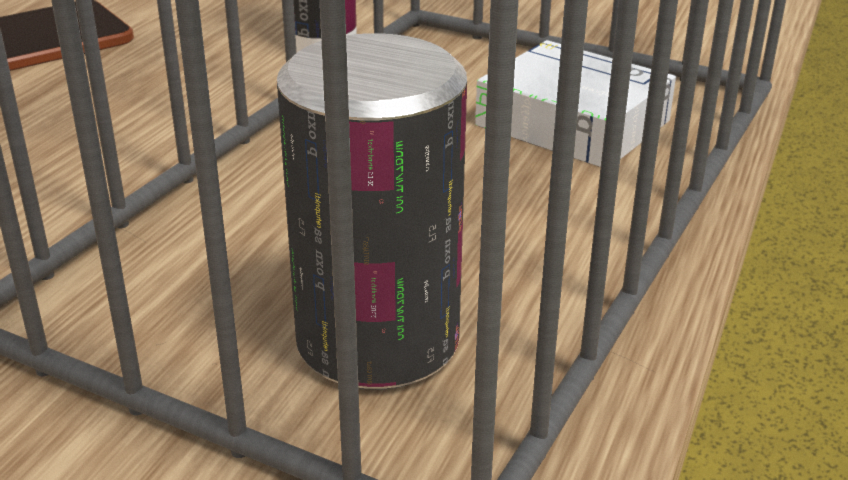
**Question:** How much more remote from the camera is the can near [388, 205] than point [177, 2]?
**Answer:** ~7.3 centimetres.

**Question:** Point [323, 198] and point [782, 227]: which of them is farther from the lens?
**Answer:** Point [782, 227].

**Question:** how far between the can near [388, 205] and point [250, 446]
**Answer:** ~9.7 centimetres.

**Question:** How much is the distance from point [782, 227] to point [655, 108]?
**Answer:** ~174.0 centimetres.

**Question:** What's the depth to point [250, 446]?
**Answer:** ~37.1 centimetres.

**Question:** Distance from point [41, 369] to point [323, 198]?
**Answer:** ~13.7 centimetres.

